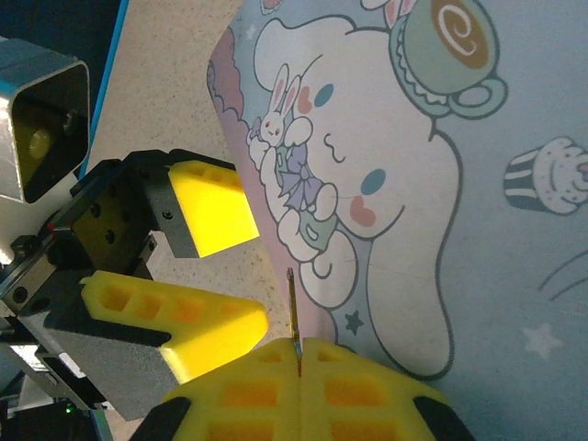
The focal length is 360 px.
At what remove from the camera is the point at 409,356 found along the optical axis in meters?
0.08

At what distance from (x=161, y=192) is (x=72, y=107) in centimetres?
6.3

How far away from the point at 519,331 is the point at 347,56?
0.264 ft

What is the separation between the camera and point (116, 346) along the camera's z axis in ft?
0.36

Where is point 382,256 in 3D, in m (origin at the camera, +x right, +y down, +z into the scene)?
(0.022, 0.008, 0.089)

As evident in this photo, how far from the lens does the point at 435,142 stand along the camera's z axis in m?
0.08

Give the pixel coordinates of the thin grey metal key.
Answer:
(292, 308)

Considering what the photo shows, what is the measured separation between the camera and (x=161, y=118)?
37.6 cm

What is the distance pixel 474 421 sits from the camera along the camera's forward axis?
69mm

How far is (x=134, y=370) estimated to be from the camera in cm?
11.6

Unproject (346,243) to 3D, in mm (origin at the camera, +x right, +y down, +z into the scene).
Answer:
(14, 5, 98)

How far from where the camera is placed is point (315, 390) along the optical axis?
0.217ft

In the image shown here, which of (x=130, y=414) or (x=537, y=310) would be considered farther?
(x=130, y=414)

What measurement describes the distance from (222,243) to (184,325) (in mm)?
89

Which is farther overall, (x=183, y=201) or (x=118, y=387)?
(x=183, y=201)

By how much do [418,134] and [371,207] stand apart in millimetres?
21

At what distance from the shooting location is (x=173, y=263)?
1.052ft
